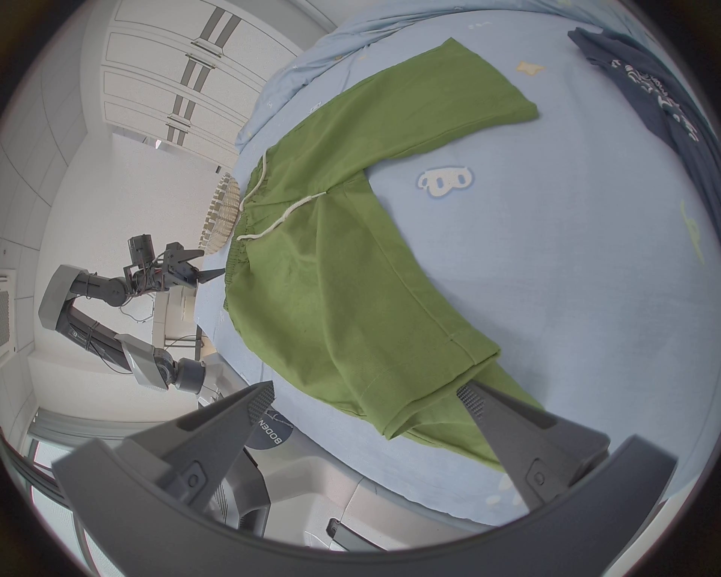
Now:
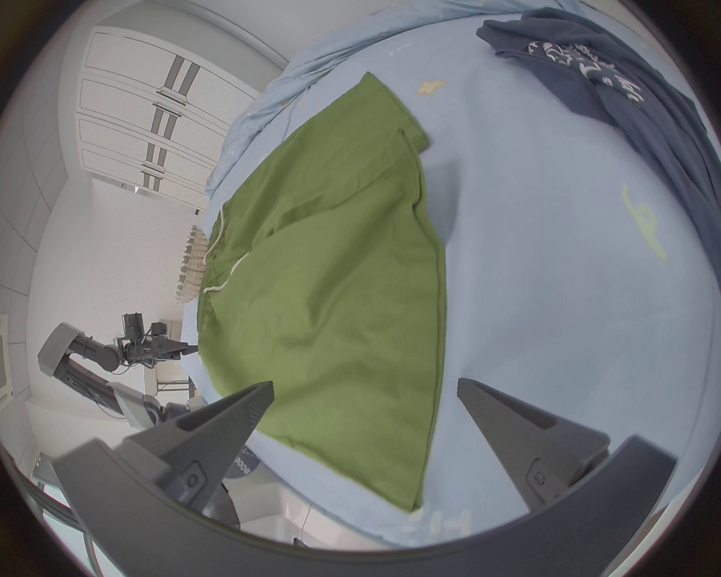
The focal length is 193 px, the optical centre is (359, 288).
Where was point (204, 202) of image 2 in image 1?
[230, 158]
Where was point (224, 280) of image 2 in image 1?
[265, 227]
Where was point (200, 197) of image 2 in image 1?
[226, 154]
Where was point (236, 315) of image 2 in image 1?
[282, 263]
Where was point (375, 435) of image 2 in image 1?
hidden
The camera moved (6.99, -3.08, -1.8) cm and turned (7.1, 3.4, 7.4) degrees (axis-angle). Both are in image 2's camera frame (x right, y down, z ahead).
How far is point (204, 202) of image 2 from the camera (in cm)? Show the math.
Same point in image 1: (230, 158)
Lens distortion: too large to triangulate
Depth by eye ≈ 158.8 cm
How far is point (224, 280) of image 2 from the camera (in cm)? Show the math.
Same point in image 1: (265, 227)
Lens distortion: too large to triangulate
Depth by eye ≈ 34.4 cm
